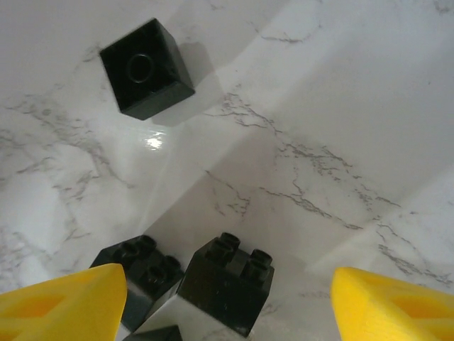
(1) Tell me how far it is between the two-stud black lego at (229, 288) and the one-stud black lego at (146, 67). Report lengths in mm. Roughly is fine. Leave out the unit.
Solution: 98
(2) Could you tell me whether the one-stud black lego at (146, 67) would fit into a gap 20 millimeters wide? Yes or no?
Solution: no
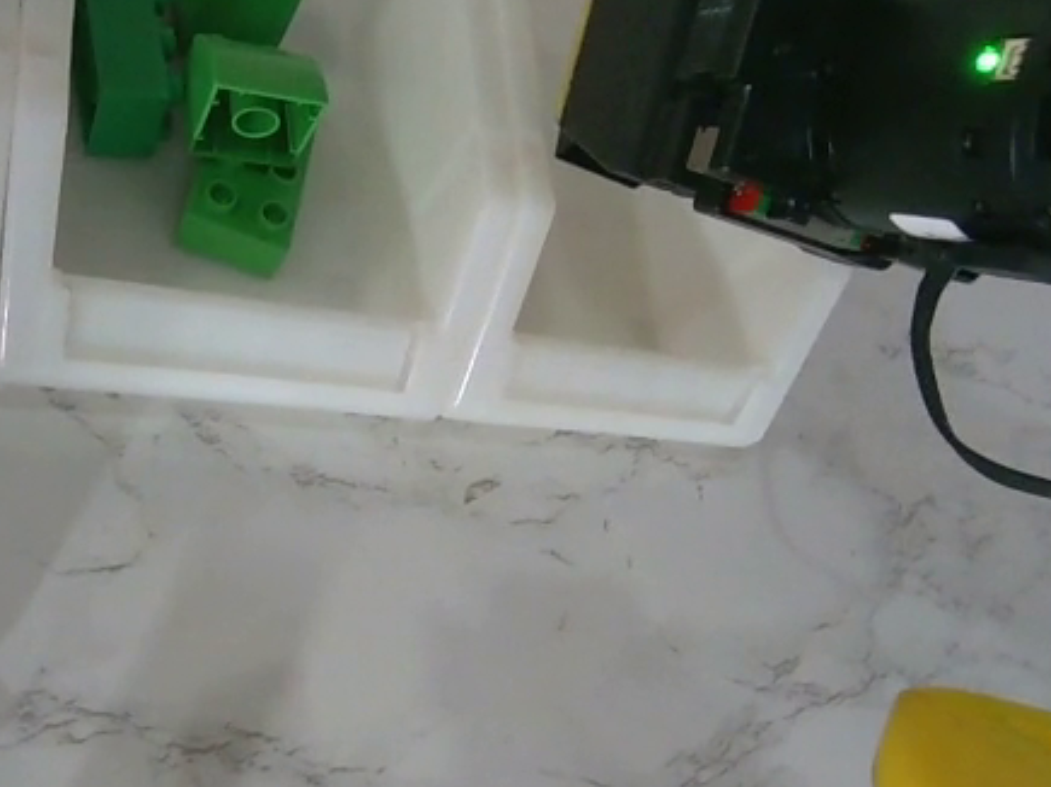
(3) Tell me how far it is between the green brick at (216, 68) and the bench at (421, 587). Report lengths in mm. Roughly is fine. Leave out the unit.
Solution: 156
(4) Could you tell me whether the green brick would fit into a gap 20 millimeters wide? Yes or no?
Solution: no
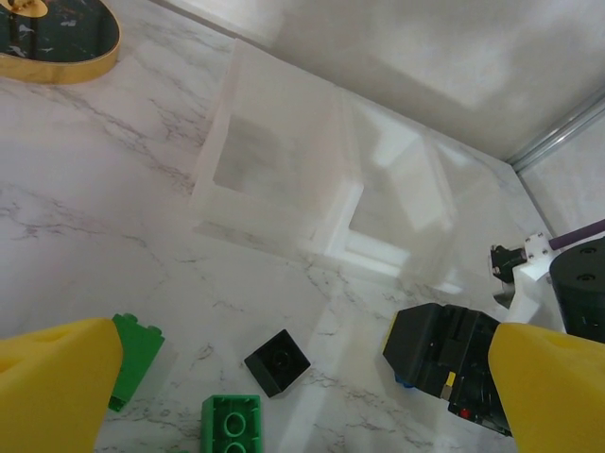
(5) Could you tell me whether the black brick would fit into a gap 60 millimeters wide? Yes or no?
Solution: yes
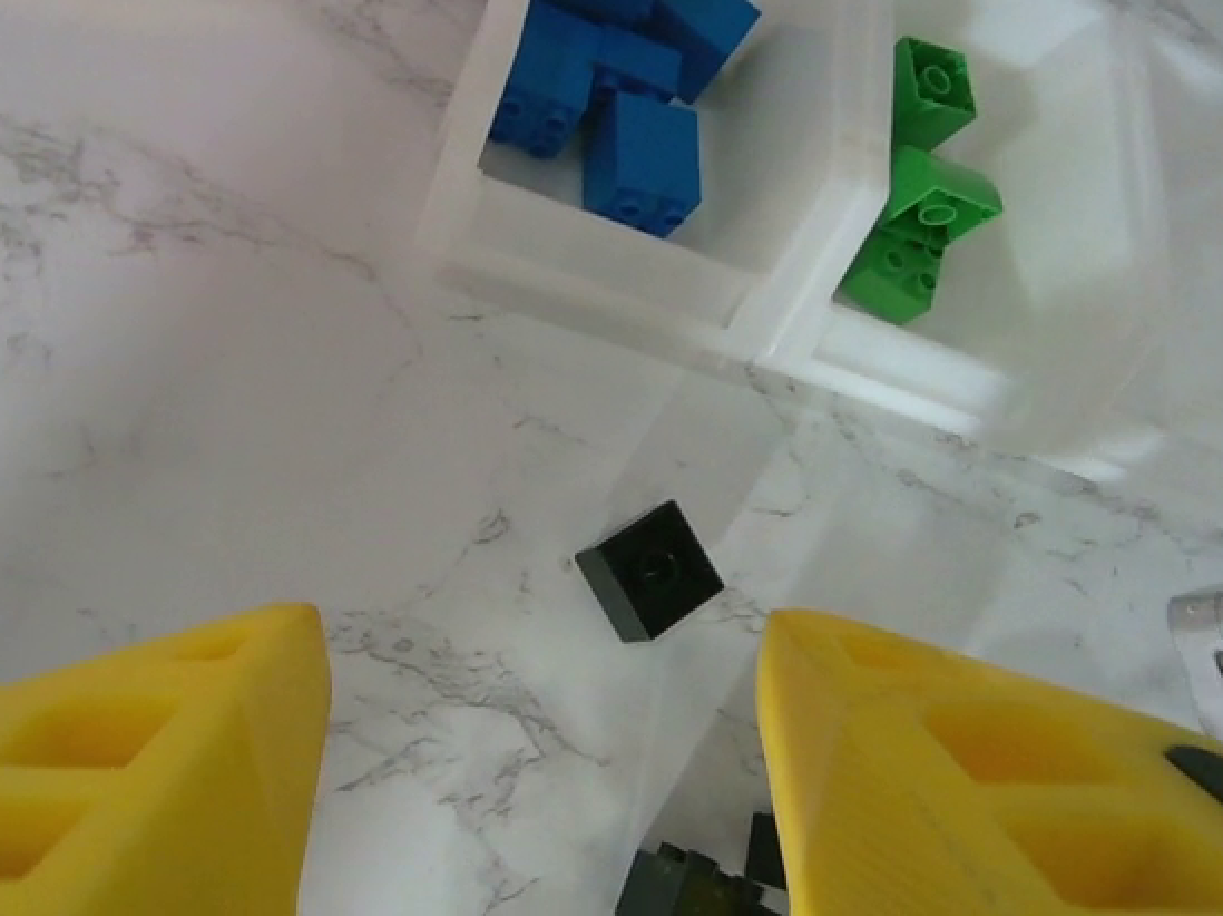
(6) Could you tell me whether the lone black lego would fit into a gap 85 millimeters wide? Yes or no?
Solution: yes
